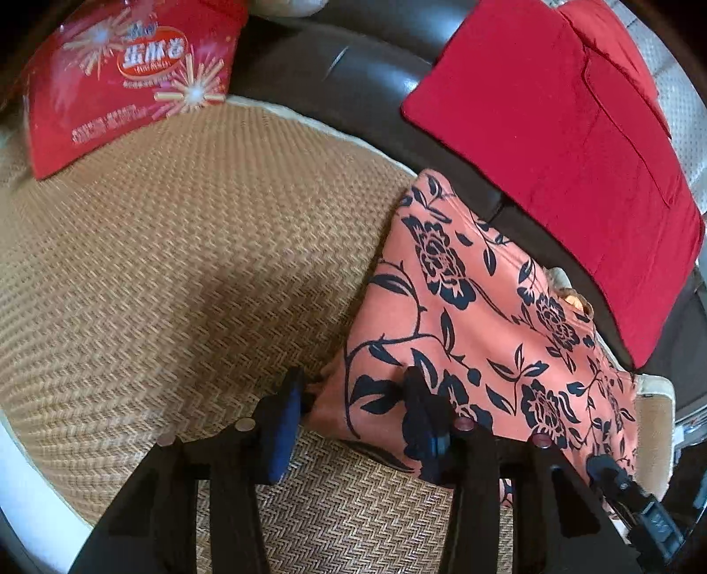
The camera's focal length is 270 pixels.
### From the camera, how far is the spot at (359, 243)? (Unit: inches)
8.0 inches

### From the camera, how far is the spot at (207, 416)? (Unit: inches)
4.5 inches

### From the camera, how far is the spot at (199, 127)? (Unit: inches)
9.0 inches

### From the camera, how far is the spot at (433, 118)? (Unit: inches)
13.0 inches

### From the camera, how far is the spot at (350, 175)? (Unit: inches)
10.1 inches

### From the camera, how far is the spot at (456, 128)? (Unit: inches)
13.1 inches

### Find the depth of the spot at (497, 174). (Unit: inches)
13.9 inches

### Give the 3D distance separating the spot at (359, 243) and the spot at (207, 416). (Unit: inches)
6.2 inches

